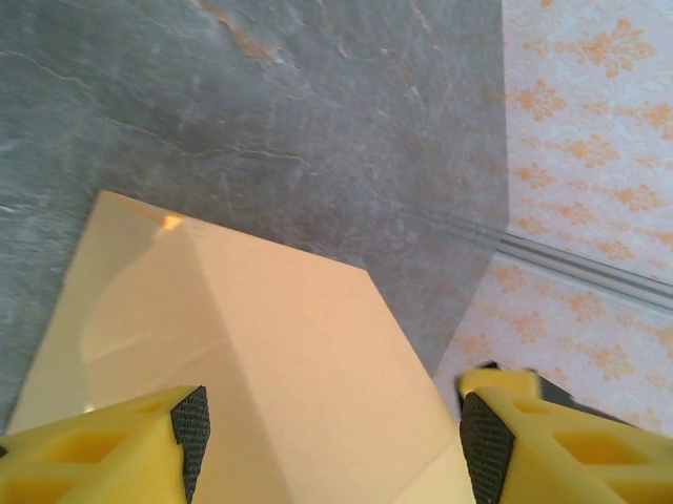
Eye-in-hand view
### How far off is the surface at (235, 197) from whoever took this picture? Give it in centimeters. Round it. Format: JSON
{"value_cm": 20}

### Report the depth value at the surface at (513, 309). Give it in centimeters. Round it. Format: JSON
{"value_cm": 71}

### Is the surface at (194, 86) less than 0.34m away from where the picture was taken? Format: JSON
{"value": true}

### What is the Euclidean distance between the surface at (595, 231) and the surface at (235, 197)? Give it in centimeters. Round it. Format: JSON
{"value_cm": 60}

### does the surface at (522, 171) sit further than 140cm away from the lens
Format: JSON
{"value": false}

